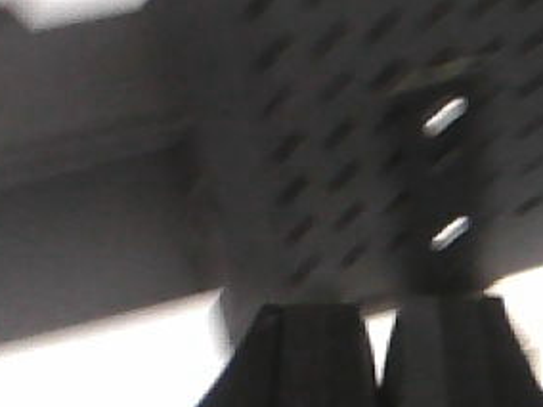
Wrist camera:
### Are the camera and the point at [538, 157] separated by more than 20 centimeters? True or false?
True

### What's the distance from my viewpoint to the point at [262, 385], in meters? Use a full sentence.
Relative to the camera, the point at [262, 385] sits at a depth of 0.092 meters.

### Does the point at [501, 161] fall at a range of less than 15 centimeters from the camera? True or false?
False

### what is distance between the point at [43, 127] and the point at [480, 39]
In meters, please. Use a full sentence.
The point at [43, 127] and the point at [480, 39] are 0.134 meters apart.

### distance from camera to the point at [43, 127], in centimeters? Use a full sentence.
Relative to the camera, the point at [43, 127] sits at a depth of 29.6 centimeters.

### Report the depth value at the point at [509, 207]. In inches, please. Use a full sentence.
The range from the camera to the point at [509, 207] is 12.1 inches.

